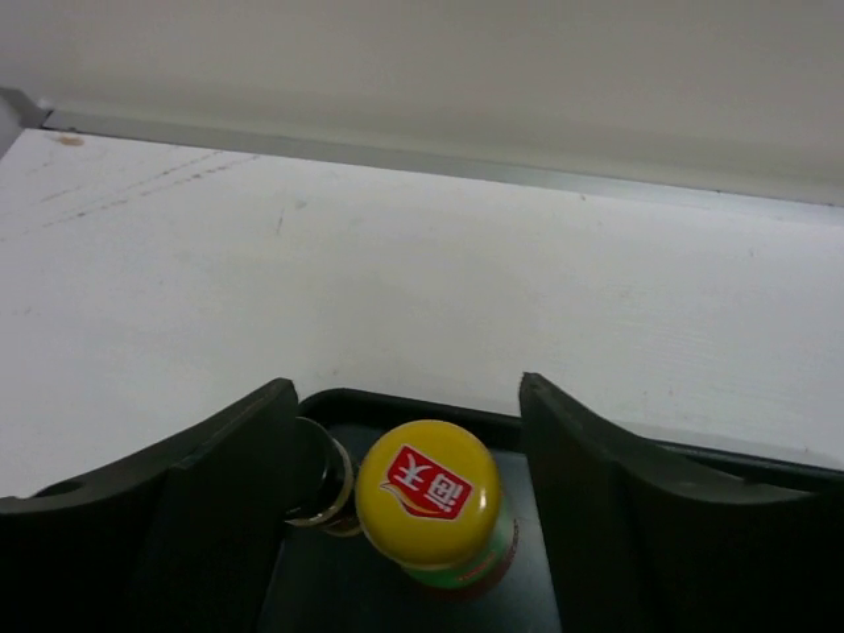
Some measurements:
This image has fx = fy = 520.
<question>How far left or right of the fingertips is the yellow-capped bottle in millimeters?</question>
<answer>right by 6</answer>
